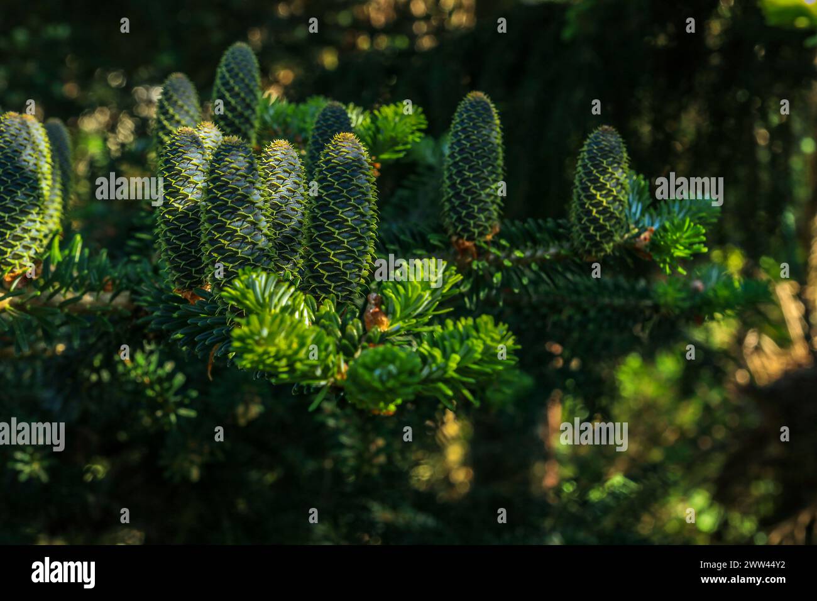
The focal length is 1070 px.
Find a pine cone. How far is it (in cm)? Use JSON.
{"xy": [342, 220], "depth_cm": 40.9}
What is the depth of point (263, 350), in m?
0.365
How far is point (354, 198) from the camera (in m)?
0.411
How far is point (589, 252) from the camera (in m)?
0.483
